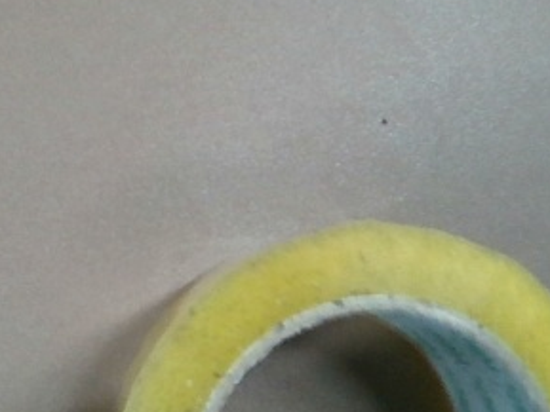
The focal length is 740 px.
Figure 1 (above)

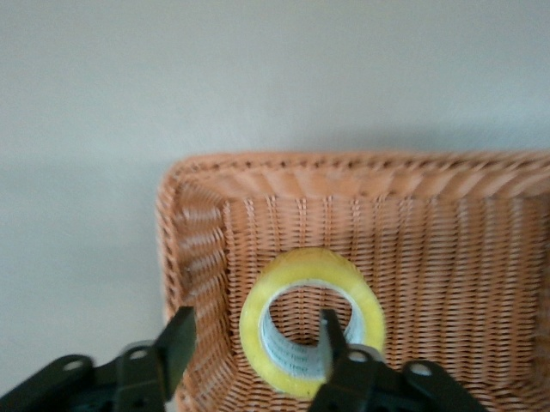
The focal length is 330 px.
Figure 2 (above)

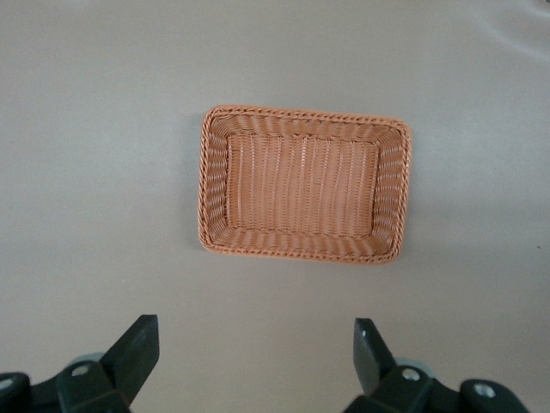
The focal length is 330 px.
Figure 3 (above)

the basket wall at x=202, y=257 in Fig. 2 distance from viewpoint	27.9 cm
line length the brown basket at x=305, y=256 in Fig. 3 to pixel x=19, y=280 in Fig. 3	54.6 cm
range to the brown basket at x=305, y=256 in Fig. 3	57.0 cm
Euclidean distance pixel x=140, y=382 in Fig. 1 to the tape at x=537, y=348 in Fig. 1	8.3 cm
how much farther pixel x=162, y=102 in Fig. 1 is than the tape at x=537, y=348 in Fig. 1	3.6 cm
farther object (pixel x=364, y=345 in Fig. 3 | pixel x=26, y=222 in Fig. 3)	pixel x=26, y=222 in Fig. 3
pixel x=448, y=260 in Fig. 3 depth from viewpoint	62.8 cm
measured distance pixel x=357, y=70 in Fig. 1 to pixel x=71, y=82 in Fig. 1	7.9 cm
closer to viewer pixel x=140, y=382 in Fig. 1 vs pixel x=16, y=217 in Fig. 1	pixel x=140, y=382 in Fig. 1
